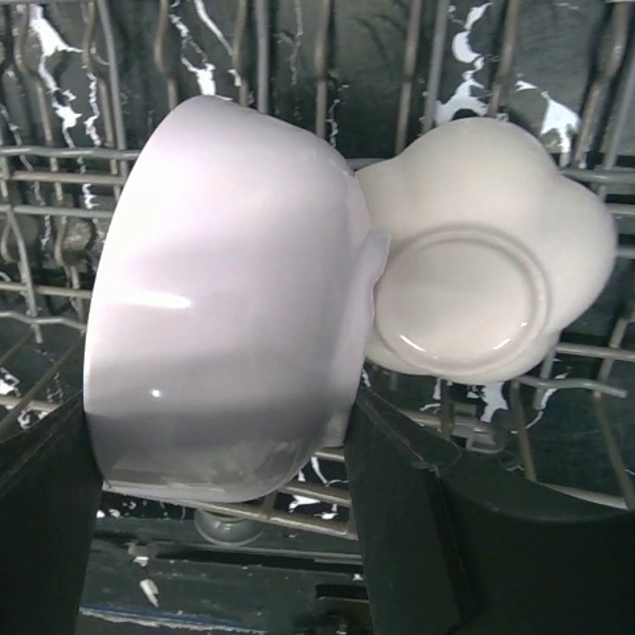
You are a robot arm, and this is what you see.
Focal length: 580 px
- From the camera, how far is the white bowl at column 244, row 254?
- Close to 11.2 centimeters.
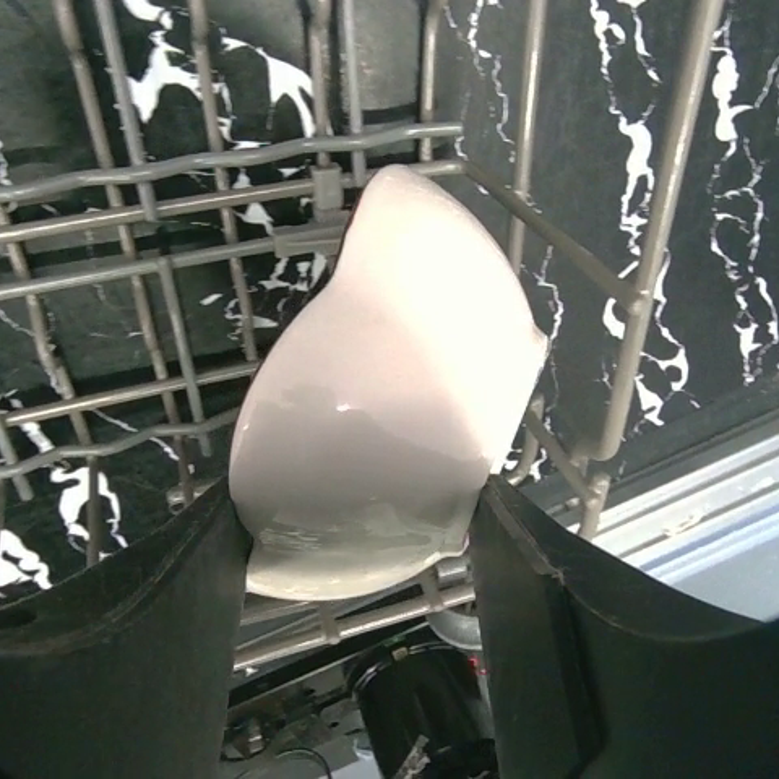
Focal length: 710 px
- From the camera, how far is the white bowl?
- Close to 12.2 centimeters.
